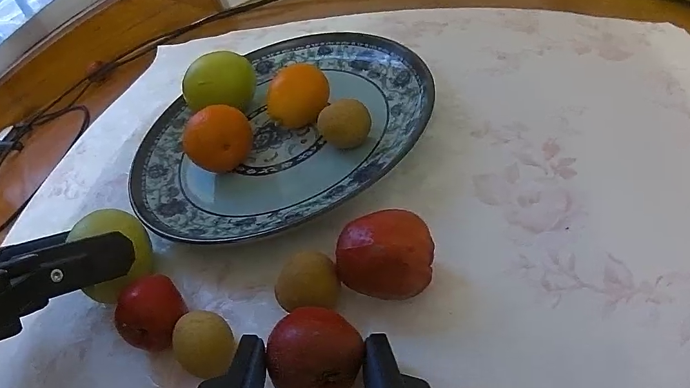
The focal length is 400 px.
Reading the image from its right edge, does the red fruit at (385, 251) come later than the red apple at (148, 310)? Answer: no
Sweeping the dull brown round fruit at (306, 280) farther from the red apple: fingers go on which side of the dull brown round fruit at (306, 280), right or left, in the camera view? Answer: left
